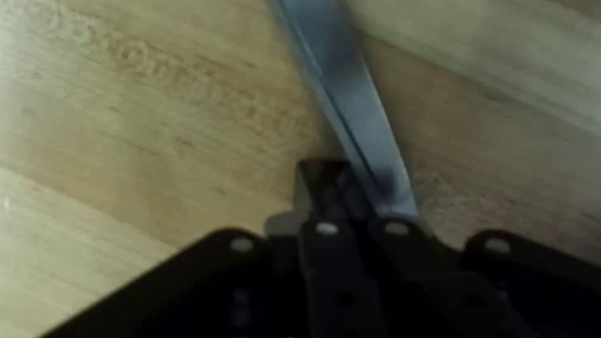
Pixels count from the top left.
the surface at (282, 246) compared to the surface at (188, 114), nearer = The surface at (282, 246).
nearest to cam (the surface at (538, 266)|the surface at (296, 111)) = The surface at (538, 266).
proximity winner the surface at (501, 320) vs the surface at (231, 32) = The surface at (501, 320).
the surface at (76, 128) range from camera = 168 mm.
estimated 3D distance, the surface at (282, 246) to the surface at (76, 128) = 78 mm.
